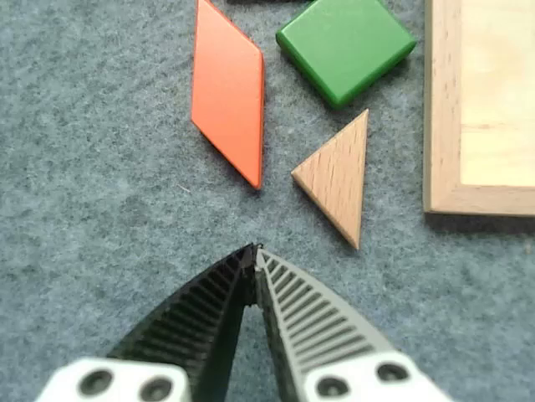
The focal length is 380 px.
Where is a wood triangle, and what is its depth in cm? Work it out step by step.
Pixel: (338, 178)
Opposite edges: (292, 174), (363, 178)
Span in the image = √((363 - 292)² + (178 - 174)²) = 71 px
True span ≈ 2.4 cm
Distance from the camera = focal length × true span / span in the image = 380 × 2.4 / 71 = 12.8 cm
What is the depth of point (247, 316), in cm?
13.7
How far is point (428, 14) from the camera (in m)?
0.134
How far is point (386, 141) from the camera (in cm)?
13.8
